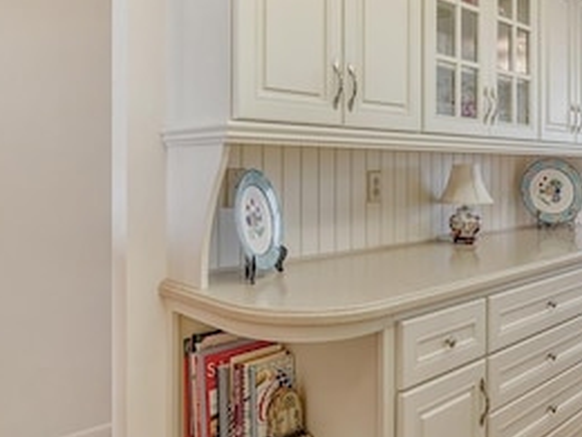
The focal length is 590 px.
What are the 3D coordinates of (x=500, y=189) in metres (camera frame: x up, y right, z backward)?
(0.15, 1.10, -2.94)

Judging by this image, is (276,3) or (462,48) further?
(462,48)

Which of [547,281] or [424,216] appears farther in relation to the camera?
[424,216]

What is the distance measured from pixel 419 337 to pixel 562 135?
5.32ft

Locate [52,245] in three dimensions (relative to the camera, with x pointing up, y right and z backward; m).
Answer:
(-0.10, -1.05, -2.82)

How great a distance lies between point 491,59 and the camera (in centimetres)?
224

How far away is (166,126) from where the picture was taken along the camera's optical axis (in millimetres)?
1805

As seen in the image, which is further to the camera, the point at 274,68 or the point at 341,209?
the point at 341,209

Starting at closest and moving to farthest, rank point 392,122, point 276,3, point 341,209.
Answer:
point 276,3, point 392,122, point 341,209

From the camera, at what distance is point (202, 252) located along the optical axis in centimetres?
171

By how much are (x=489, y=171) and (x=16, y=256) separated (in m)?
2.20

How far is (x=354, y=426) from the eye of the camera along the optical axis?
1692 mm

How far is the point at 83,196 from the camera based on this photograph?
288cm

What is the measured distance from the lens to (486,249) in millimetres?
2365

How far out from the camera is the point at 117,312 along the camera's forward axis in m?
1.84

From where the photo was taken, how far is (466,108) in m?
2.17

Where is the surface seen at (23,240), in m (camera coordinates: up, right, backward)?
(-0.08, -1.14, -2.74)

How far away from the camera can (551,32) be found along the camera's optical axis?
2.55 metres

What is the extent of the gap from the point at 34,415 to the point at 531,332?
2152 millimetres

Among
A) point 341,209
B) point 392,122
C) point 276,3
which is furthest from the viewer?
point 341,209

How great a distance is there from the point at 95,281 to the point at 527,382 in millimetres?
1975

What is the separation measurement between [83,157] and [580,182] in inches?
96.9

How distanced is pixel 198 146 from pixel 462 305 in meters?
0.90
